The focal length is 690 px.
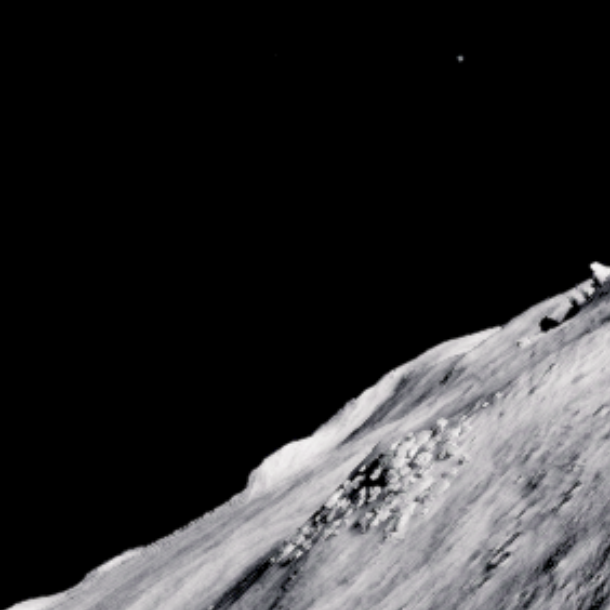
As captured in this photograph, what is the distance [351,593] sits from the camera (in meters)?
30.2

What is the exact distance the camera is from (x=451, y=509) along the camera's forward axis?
3117cm

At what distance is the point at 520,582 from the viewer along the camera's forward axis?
824 inches

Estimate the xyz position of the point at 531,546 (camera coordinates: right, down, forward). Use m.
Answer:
(7.76, 8.21, 22.73)

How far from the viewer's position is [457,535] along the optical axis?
27.8 meters

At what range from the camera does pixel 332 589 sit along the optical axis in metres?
32.5

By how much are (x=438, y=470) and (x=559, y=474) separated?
33.7 feet

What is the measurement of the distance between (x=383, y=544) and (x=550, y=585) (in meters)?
14.3

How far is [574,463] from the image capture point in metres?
26.4

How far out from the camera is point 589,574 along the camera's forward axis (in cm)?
1866

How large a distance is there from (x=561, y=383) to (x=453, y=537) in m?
11.8

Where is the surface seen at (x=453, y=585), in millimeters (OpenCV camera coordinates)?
(5360, 9868, 24099)

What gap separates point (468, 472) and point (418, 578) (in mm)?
8013

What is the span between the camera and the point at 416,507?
34065 millimetres

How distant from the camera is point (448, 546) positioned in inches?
1081

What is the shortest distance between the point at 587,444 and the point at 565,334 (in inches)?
1145

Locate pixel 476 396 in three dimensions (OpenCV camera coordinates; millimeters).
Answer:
(12507, 6616, 48156)
